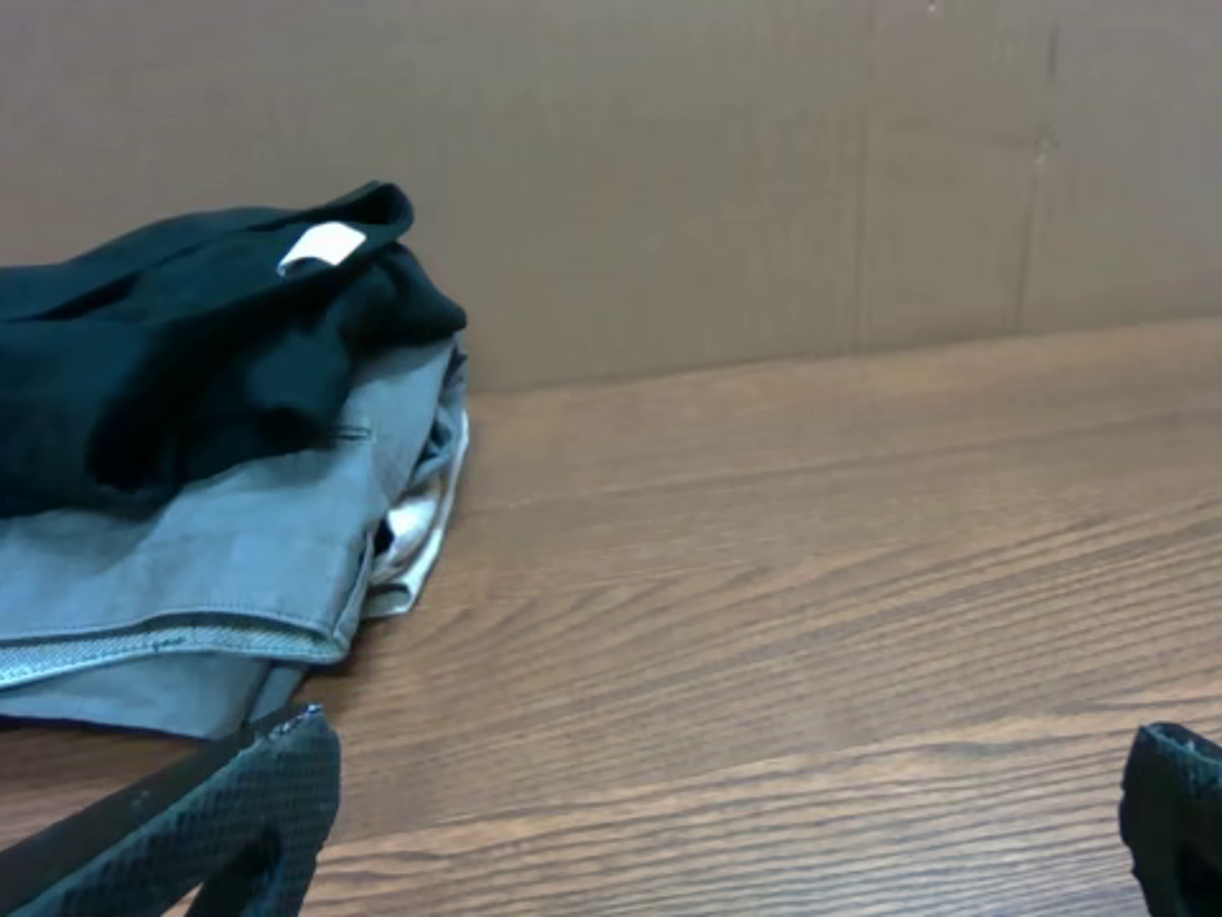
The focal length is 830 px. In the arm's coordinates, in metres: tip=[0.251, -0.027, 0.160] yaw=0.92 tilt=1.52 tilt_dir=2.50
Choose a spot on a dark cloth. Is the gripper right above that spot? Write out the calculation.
Dark cloth: pixel (141, 365)
Where the gripper would land: below the picture
Error right in the picture ~ -0.223 m
Error up in the picture ~ 0.215 m
Picture right, in the arm's axes = (cos(yaw), sin(yaw)) = (cos(0.92), sin(0.92)) = (0.606, 0.796)
Picture up, in the arm's axes = (-sin(yaw), cos(yaw)) = (-0.796, 0.606)
Move = error right * picture right + error up * picture up = -0.223 * (0.606, 0.796) + 0.215 * (-0.796, 0.606) = (-0.306, -0.047) m
Target = tip + move = (0.251, -0.027) + (-0.306, -0.047) = (-0.055, -0.074) m
Length of the move = sqrt((-0.306)**2 + (-0.047)**2) = 0.310 m
Lined up (within 0.02 m)? 0.310 >= 0.02, so no
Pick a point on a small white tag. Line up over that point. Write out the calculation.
Small white tag: pixel (329, 240)
Where the gripper would land: below the picture
Error right in the picture ~ -0.179 m
Error up in the picture ~ 0.293 m
Picture right, in the arm's axes = (cos(yaw), sin(yaw)) = (cos(0.92), sin(0.92)) = (0.606, 0.796)
Picture up, in the arm's axes = (-sin(yaw), cos(yaw)) = (-0.796, 0.606)
Move = error right * picture right + error up * picture up = -0.179 * (0.606, 0.796) + 0.293 * (-0.796, 0.606) = (-0.342, 0.035) m
Target = tip + move = (0.251, -0.027) + (-0.342, 0.035) = (-0.091, 0.008) m
Length of the move = sqrt((-0.342)**2 + 0.035**2) = 0.344 m
Lined up before moving (within 0.02 m)? 0.344 >= 0.02, so no
